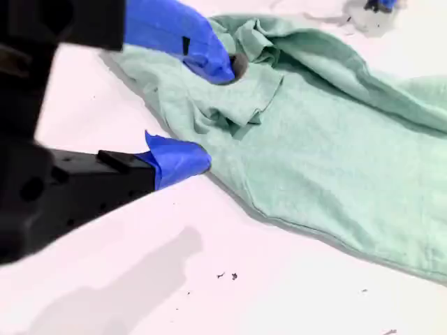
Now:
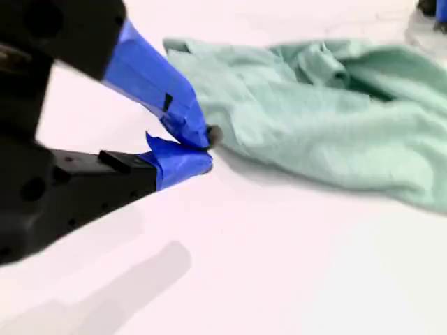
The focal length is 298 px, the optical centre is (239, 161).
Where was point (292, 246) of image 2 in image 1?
[228, 217]
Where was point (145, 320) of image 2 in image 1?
[112, 287]
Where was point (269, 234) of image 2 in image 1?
[210, 210]
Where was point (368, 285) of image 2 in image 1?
[282, 242]
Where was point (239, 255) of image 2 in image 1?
[186, 229]
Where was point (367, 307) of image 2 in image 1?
[280, 257]
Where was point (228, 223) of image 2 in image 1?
[175, 204]
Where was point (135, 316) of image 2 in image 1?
[103, 285]
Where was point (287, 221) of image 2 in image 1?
[224, 198]
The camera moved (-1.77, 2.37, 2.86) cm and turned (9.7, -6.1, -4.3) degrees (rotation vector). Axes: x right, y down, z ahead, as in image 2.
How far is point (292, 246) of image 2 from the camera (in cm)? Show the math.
Same point in image 1: (228, 217)
Lens distortion: too large to triangulate
Depth by eye ≈ 14.9 cm
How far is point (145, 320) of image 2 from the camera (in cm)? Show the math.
Same point in image 1: (112, 287)
Lens distortion: too large to triangulate
Depth by eye ≈ 12.2 cm
